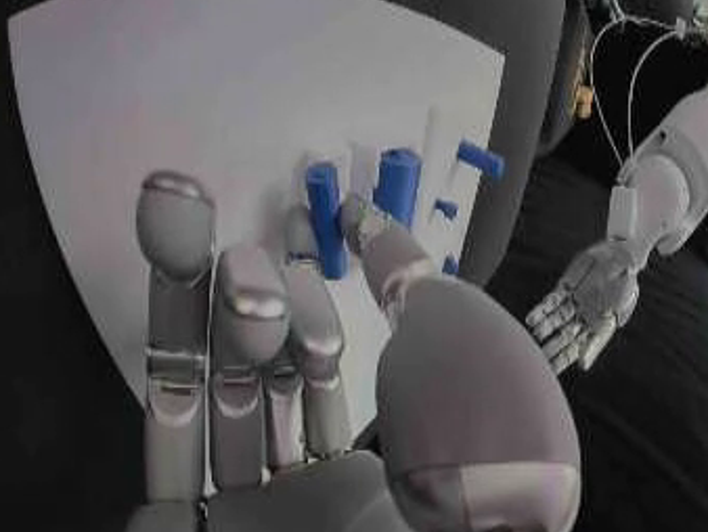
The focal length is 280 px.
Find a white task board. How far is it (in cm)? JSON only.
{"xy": [233, 82], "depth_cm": 9.9}
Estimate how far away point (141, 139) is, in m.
0.081
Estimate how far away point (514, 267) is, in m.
1.220
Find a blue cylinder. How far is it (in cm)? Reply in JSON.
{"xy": [394, 193], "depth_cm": 16.0}
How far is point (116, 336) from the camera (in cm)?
9.7
